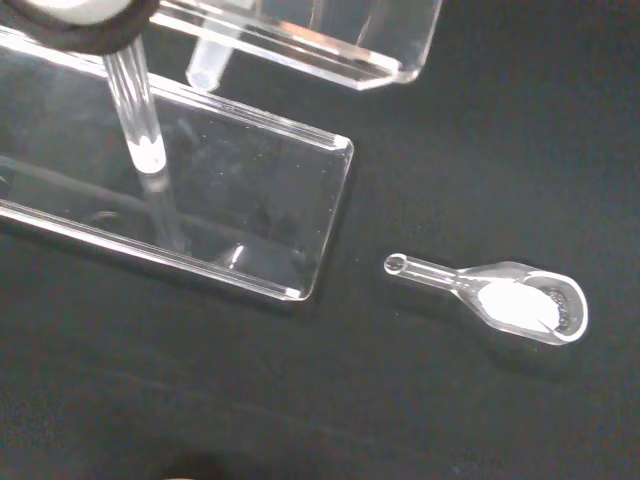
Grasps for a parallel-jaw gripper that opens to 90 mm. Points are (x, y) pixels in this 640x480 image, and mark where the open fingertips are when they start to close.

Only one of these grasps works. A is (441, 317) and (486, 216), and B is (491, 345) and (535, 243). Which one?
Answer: B

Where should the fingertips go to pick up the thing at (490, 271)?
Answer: [[495, 355], [533, 234]]

